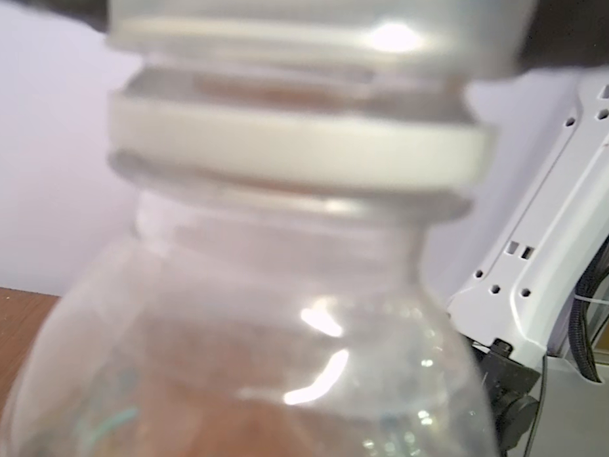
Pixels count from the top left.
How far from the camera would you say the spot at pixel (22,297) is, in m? 0.605
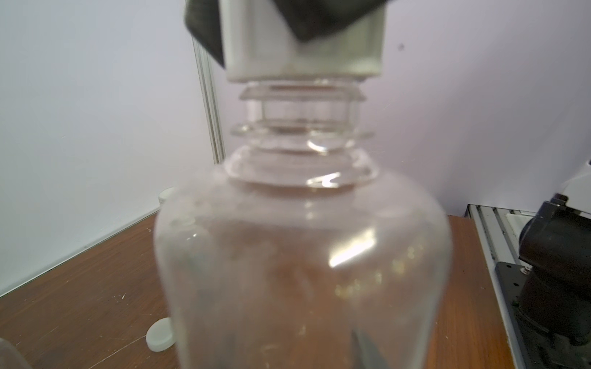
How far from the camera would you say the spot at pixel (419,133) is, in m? 0.537
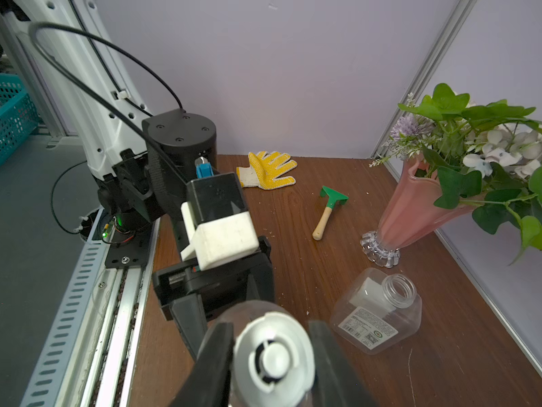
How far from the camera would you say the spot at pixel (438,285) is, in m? 0.539
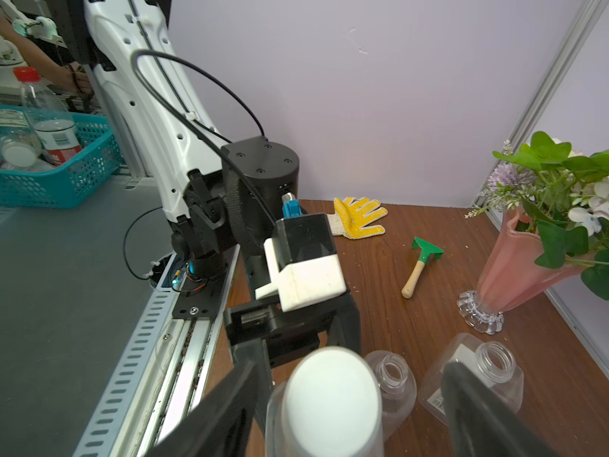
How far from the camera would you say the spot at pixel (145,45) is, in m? 0.310
